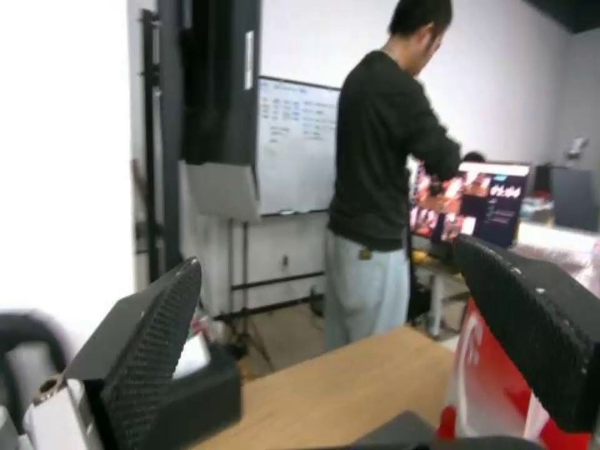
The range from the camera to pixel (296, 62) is 261.7 centimeters.
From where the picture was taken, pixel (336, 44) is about 275.3 centimeters away.
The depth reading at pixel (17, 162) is 44.7 centimeters.
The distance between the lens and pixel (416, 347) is 85.0 centimeters.
